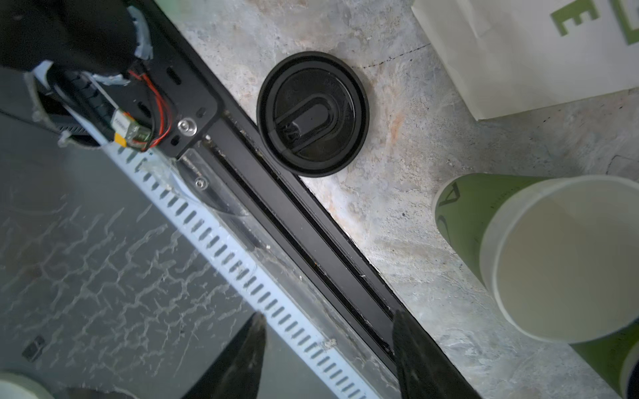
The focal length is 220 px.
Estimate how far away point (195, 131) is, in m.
0.204
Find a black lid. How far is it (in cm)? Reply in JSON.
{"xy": [311, 100], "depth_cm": 17.5}
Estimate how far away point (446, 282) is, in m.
0.239
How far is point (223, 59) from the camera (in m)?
0.202
